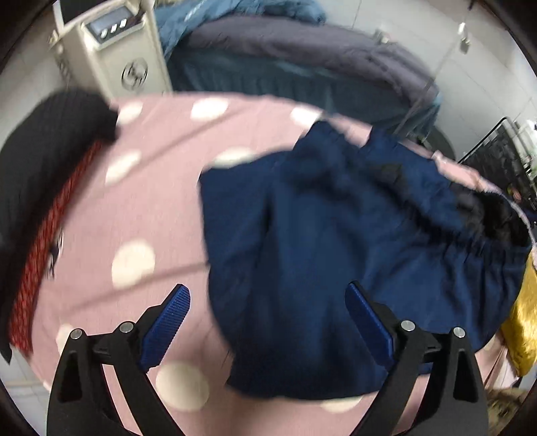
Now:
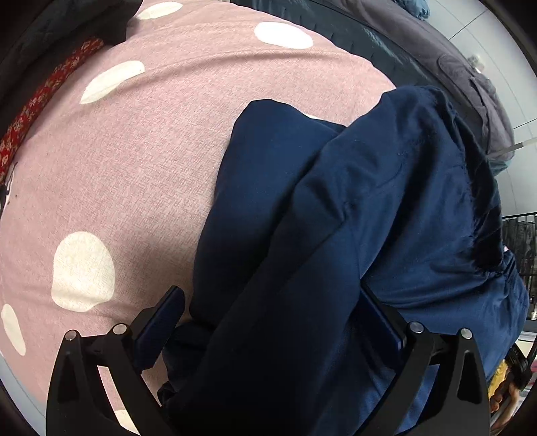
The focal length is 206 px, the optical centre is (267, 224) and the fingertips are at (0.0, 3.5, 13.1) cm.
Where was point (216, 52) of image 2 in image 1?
[175, 135]
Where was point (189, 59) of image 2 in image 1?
[161, 144]
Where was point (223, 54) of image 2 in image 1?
[179, 135]
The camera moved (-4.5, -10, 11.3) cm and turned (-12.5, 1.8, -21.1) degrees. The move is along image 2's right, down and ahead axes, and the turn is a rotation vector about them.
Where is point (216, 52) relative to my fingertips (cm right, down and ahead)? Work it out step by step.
Match in image 1: (175, 135)
Lens distortion: too large to triangulate
Depth ≈ 14.4 cm
Right of the camera ≈ -4.9 cm
Down from the camera ≈ -16.8 cm
From the fingertips = (right, down, depth) - fingertips = (-4.9, -16.8, 14.4) - (0.0, 3.5, 13.1) = (-4.9, -20.3, 1.3) cm
Is that point where the fingertips would close? no
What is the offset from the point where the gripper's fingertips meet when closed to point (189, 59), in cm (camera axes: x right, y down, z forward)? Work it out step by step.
Match in image 1: (161, 144)
Lens distortion: too large to triangulate
Depth ≈ 13.8 cm
Right of the camera ≈ -7.4 cm
Down from the camera ≈ -15.7 cm
From the fingertips = (right, down, depth) - fingertips = (-7.4, -15.7, 13.8) - (0.0, 3.5, 13.1) = (-7.4, -19.2, 0.7) cm
Is that point where the fingertips would close? no
